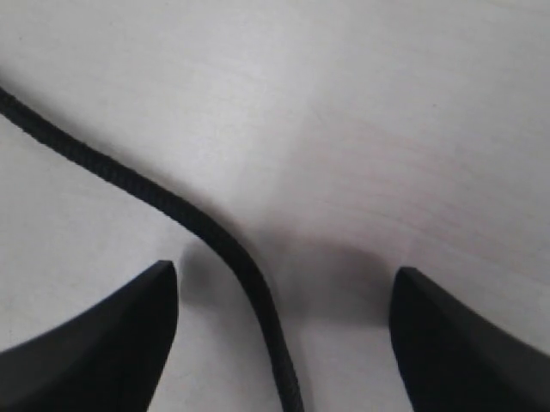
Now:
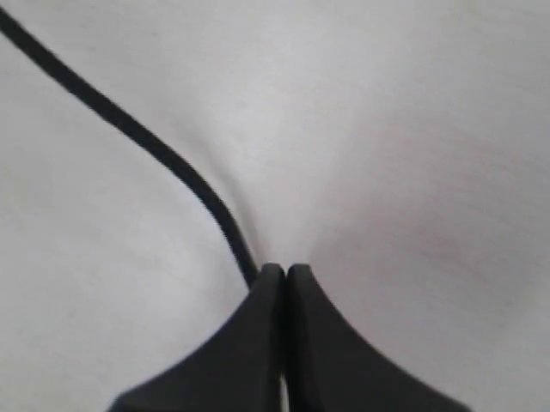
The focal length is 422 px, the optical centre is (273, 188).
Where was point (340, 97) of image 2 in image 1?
[218, 79]
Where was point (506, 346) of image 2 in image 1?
hidden
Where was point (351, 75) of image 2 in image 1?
[228, 49]
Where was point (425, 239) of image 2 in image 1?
[335, 252]
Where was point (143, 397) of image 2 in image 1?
on the gripper
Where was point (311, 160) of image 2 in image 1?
[189, 161]
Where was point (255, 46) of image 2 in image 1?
[105, 18]
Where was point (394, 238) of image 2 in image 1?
[297, 253]
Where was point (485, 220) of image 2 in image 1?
[406, 225]
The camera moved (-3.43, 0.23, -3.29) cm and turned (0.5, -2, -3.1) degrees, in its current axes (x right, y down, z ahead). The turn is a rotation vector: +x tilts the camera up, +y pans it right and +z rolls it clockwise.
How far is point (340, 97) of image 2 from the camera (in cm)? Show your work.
Same point in image 1: (218, 79)
Lens distortion: small
Corrected for the turn = (218, 79) rotated by (-0.5, 2, 3.1) degrees = (239, 81)
Shift in x = 239 − 340 = -101 px
Pixels from centre = 239 − 273 = -34 px
Depth = (focal length × move right − pixels from centre × move ahead) / shift = (422 × (-3.43) − (-34) × (-3.29)) / (-101) = (-1447.46 − 111.86) / (-101) = -1559.32 / (-101) = 15.4 cm
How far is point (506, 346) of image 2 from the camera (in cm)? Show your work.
Same point in image 1: hidden, so can't triangulate
Estimated depth ≈ 15.6 cm
